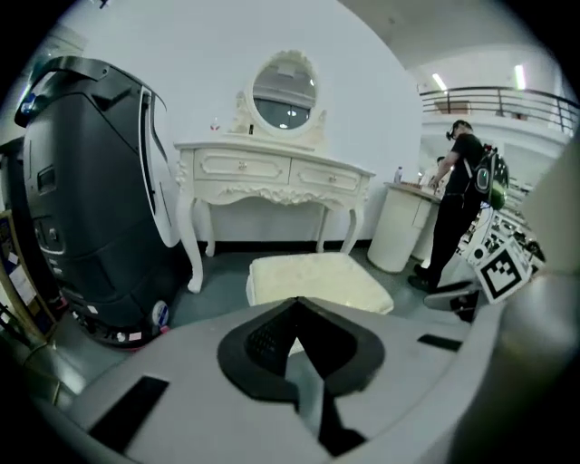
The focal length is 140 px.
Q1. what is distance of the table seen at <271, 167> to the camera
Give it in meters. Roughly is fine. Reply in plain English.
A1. Roughly 0.53 meters from the viewpoint.

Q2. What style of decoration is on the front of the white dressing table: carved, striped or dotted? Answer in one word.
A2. Carved

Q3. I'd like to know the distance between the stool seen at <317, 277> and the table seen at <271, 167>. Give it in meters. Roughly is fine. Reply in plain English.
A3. My estimate is 0.46 meters.

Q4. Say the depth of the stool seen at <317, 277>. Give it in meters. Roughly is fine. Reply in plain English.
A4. Approximately 0.35 meters.

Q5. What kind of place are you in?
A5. You are indoors in a room with white walls, a grey floor and a railed upper level.

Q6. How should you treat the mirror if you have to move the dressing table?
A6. Move slowly and avoid bumping the mirror, since its glass could break.

